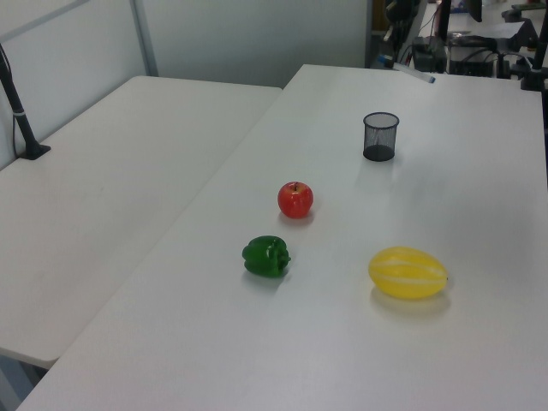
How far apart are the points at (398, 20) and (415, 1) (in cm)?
5.1
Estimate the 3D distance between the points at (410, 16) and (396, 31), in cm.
4.1
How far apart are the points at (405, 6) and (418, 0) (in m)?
0.03
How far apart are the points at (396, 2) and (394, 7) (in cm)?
1.2
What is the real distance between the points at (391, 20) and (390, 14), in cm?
1.5
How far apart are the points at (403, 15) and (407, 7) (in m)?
0.02
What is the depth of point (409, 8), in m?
1.09
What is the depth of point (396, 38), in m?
1.16
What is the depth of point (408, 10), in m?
1.09
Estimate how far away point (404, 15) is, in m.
1.10
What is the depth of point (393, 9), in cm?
110.1
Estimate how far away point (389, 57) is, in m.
1.20
